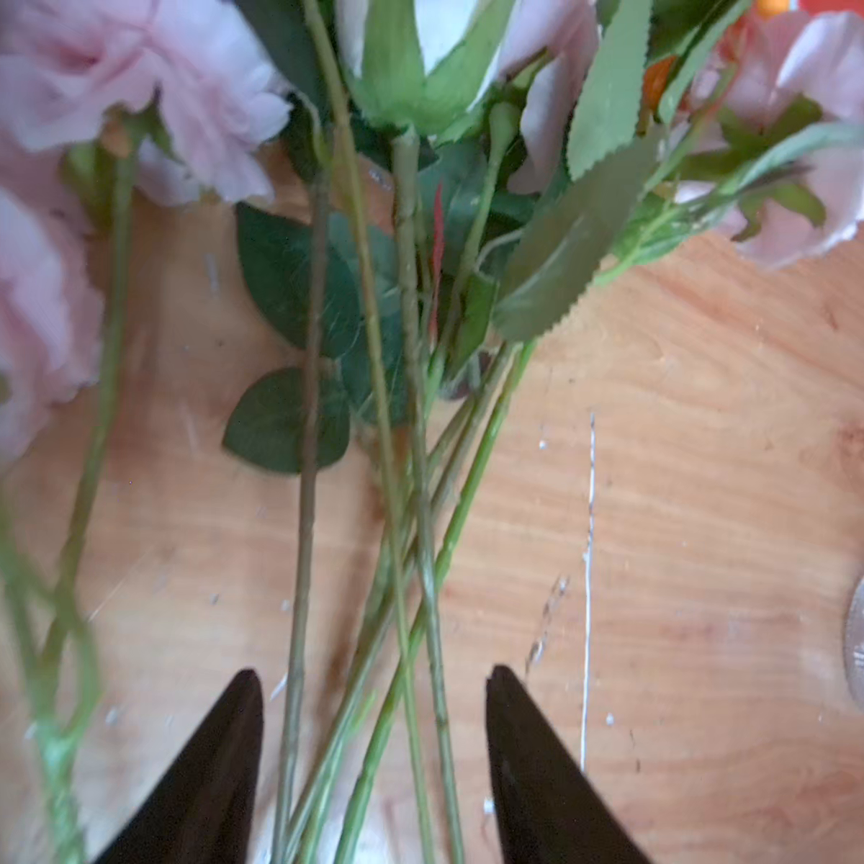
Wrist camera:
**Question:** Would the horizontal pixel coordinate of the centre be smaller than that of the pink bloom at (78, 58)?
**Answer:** no

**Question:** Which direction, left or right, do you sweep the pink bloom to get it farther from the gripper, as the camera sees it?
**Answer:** left

